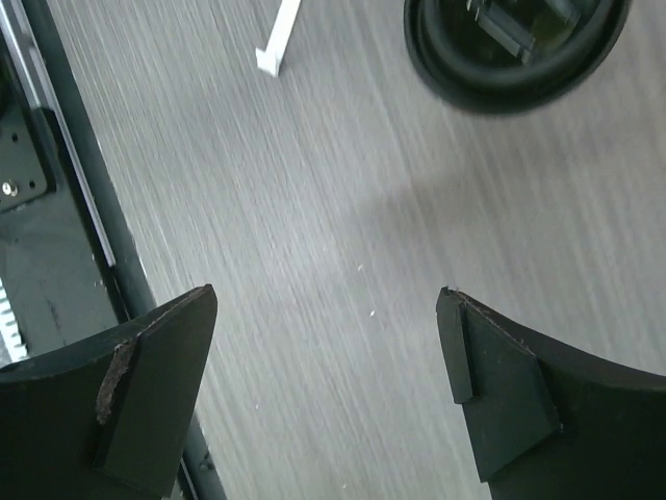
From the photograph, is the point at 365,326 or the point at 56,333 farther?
the point at 56,333

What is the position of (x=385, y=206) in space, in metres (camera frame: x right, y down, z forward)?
(0.035, -0.030, 0.283)

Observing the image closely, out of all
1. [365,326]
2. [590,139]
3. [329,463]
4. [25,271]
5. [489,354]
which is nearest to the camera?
[489,354]

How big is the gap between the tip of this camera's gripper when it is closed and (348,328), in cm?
15.7

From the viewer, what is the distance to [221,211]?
0.311 m

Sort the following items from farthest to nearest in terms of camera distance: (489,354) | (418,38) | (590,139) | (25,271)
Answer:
(25,271)
(590,139)
(418,38)
(489,354)

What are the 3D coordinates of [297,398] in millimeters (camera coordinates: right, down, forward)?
(-29, 116, 318)

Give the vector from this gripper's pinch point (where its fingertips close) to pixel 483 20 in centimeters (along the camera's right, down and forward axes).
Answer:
(6.2, -11.0, 1.2)

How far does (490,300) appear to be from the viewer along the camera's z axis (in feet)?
0.905

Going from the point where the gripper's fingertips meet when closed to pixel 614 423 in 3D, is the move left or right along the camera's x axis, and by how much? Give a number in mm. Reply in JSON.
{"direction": "right", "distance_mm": 44}

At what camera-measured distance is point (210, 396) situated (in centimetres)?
33.6

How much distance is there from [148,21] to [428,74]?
239 mm

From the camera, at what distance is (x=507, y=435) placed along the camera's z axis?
95 millimetres

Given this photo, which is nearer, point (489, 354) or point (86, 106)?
point (489, 354)

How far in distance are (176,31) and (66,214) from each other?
0.176 metres

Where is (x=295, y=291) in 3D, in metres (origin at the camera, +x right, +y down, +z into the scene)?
(-0.030, 0.031, 0.306)

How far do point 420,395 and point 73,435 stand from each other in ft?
0.857

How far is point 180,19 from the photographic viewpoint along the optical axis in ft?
0.975

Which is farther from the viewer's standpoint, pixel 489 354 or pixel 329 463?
pixel 329 463

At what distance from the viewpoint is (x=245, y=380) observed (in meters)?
0.326

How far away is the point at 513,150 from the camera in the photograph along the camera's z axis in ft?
0.852

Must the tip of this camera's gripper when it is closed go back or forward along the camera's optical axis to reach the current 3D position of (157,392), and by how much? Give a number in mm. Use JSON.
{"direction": "back", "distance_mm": 47}

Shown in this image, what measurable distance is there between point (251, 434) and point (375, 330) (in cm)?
13.9

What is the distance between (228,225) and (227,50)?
0.127 m

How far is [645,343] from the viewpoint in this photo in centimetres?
25.8

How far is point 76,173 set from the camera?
0.348 meters

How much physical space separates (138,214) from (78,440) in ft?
0.941
